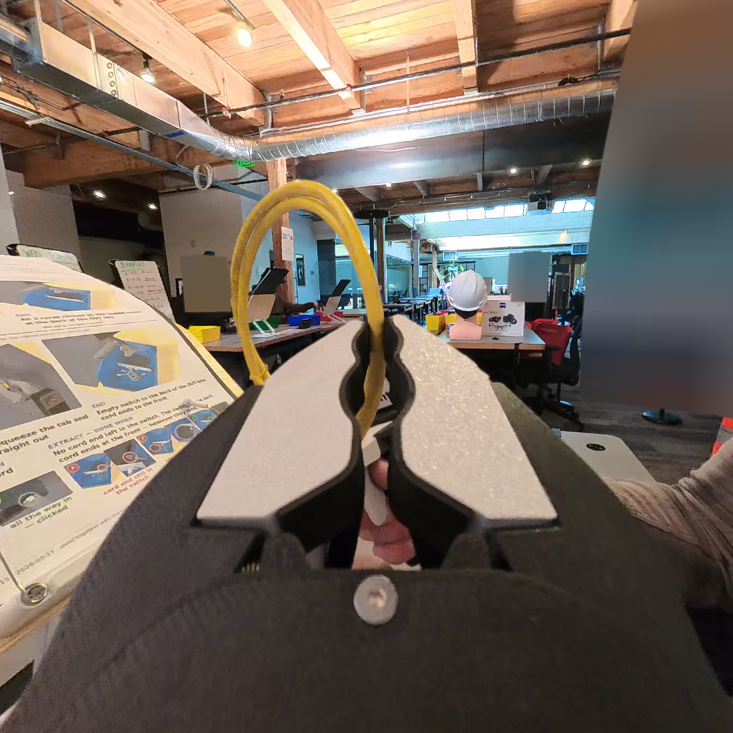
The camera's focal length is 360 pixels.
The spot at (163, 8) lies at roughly 293.2 centimetres from the camera.
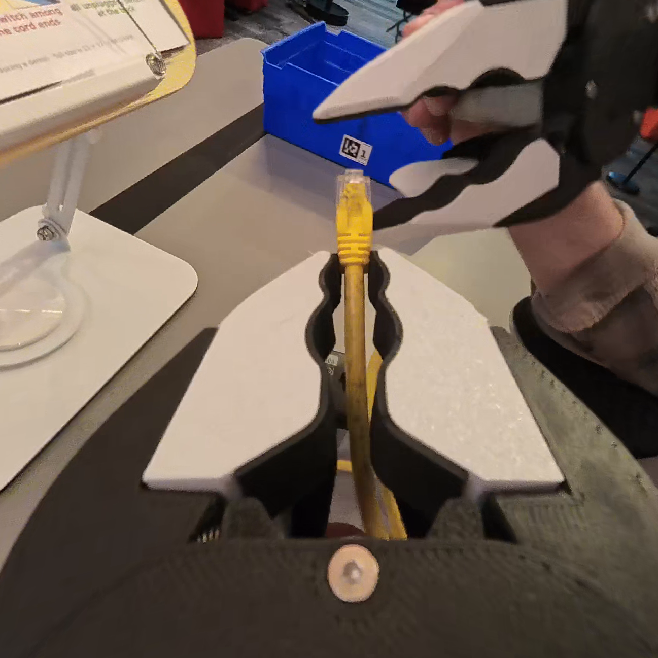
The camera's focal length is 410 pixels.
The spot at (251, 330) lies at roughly 9.4 centimetres from the camera.
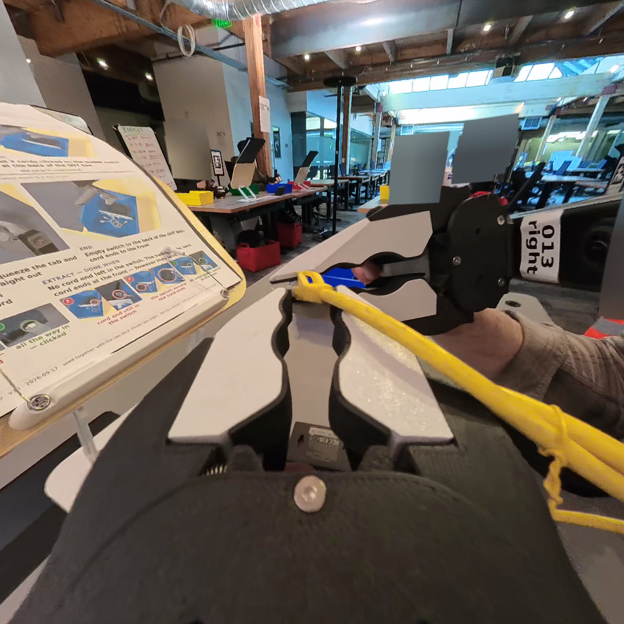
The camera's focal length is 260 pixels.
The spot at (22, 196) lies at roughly 25.3 centimetres from the camera.
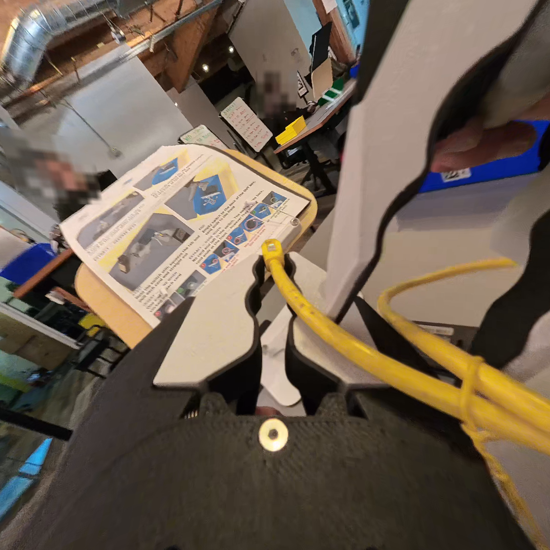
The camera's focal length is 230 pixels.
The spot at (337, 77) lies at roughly 282.6 centimetres from the camera.
